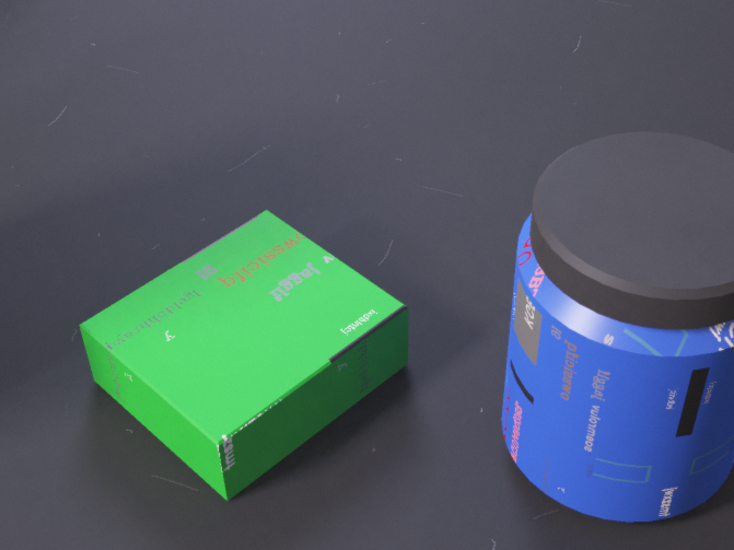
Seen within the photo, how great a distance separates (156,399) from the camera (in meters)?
0.376

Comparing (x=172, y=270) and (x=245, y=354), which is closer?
(x=245, y=354)

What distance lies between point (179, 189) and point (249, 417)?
0.512 feet

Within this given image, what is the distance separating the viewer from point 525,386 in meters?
0.351

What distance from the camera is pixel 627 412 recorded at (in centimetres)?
32.7

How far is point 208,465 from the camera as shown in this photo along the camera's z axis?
37.2 centimetres

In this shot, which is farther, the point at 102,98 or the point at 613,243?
the point at 102,98

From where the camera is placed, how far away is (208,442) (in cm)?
36.1

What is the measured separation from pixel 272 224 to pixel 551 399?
13.6cm

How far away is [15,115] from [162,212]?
101mm

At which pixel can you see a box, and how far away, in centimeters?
[246,350], 38.4 centimeters

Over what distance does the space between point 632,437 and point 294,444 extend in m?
0.114

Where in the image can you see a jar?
(641, 322)

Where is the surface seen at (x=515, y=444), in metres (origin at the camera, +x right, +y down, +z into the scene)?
(0.047, 0.054, 0.373)

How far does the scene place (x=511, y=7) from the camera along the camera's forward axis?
0.591 m

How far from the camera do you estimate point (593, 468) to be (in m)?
0.348

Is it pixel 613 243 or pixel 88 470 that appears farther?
pixel 88 470

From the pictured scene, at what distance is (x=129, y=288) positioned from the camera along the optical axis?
1.475 ft

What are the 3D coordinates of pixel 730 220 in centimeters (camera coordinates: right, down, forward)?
(9.8, -1.5, 31.8)
